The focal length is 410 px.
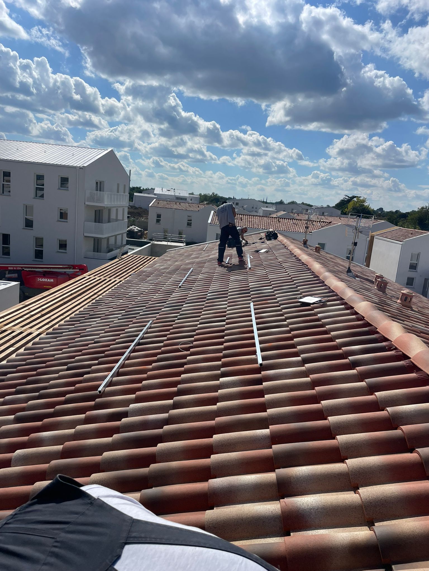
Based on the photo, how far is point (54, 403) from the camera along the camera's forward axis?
17.9 feet

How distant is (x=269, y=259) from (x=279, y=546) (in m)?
10.8

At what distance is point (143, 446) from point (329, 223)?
43.4 metres

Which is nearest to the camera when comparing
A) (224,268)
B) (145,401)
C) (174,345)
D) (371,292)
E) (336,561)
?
(336,561)

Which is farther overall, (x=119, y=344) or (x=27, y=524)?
(x=119, y=344)

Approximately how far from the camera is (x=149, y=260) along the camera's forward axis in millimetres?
20812

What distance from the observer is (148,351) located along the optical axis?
21.7ft

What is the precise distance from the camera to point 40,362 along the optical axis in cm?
717

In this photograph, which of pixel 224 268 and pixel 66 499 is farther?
pixel 224 268

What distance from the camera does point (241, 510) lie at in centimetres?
300

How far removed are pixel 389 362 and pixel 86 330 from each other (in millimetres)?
6357

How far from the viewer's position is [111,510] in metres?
2.23

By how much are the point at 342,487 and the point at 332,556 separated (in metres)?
0.61

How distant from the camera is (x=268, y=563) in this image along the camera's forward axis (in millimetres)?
2311

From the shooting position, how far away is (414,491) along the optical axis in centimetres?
276

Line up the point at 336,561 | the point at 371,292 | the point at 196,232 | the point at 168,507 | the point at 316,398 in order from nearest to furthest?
the point at 336,561
the point at 168,507
the point at 316,398
the point at 371,292
the point at 196,232

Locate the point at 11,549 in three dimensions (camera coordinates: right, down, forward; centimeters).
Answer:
(-93, 121, 189)

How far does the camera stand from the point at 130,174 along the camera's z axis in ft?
144

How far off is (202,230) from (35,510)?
60.8 meters

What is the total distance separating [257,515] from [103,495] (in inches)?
44.8

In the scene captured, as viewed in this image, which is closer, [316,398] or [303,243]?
[316,398]

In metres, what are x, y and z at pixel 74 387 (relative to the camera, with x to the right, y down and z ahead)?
(-1.97, 1.43, 5.80)

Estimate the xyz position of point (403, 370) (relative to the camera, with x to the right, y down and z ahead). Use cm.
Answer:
(194, 87, 425)
